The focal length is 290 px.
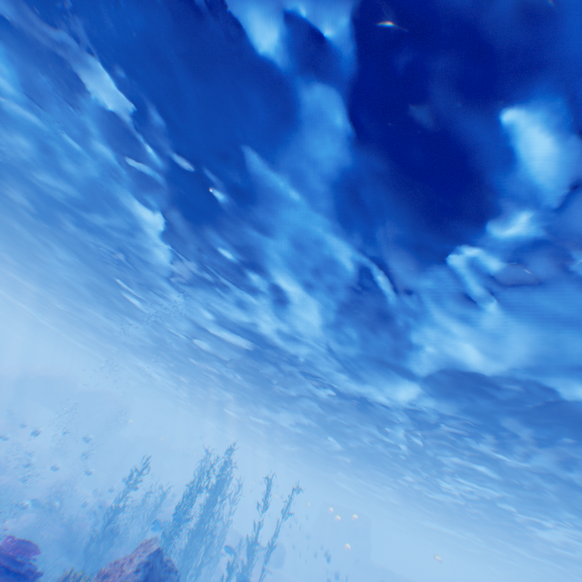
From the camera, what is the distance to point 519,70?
14.2 feet

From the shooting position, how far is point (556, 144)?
479cm

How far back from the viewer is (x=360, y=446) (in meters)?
22.8

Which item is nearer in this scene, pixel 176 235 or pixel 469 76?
pixel 469 76

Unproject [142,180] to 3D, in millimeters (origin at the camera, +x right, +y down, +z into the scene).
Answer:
(-4838, -3595, 9469)

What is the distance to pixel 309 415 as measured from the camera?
71.9 feet

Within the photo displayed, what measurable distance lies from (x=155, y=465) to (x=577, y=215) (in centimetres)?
5999

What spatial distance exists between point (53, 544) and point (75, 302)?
15927mm

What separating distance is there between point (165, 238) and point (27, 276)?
2072 centimetres

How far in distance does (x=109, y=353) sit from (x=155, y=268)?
92.3 ft

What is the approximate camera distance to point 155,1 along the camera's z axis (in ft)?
18.1

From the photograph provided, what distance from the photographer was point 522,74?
4.34m

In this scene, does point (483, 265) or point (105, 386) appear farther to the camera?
point (105, 386)

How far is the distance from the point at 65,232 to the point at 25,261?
1004 cm

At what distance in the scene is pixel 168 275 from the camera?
1376 cm

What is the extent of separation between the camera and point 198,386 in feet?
96.9

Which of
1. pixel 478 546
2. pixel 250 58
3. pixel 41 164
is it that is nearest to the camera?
pixel 250 58

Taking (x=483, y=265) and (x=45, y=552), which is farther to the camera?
(x=45, y=552)

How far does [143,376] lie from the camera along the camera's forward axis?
38875mm

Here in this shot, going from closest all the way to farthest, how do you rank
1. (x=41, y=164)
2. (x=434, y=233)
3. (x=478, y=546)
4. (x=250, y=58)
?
1. (x=250, y=58)
2. (x=434, y=233)
3. (x=41, y=164)
4. (x=478, y=546)

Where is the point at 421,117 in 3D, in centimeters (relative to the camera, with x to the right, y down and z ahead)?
(235, -312, 524)

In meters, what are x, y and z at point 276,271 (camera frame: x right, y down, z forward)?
(-0.50, -0.69, 10.28)

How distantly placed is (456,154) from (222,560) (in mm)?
34732
